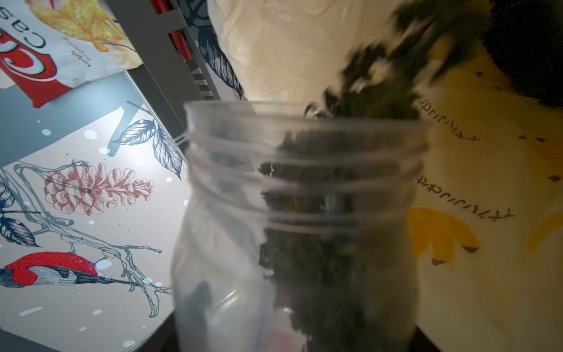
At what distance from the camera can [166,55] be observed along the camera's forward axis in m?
0.206

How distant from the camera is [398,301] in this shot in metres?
0.140

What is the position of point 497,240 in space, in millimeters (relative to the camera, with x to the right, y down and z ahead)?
(149, 44, 136)

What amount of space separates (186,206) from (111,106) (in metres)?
0.234

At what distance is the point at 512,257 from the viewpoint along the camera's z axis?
118mm

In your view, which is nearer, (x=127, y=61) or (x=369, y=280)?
(x=369, y=280)

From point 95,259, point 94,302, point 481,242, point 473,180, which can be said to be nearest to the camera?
point 481,242

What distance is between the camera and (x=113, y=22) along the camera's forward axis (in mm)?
202

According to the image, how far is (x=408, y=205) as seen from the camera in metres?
0.192

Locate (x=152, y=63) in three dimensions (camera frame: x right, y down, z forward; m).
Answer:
(-0.129, -0.103, 0.200)

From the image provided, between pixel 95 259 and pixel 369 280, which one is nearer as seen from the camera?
pixel 369 280

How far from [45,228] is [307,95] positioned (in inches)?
21.24

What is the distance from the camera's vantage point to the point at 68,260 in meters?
0.420

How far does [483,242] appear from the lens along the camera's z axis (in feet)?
0.469

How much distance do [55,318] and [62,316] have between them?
0.038 ft

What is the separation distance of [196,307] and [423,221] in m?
0.188

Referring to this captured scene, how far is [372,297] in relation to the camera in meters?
0.086

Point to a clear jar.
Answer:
(305, 213)
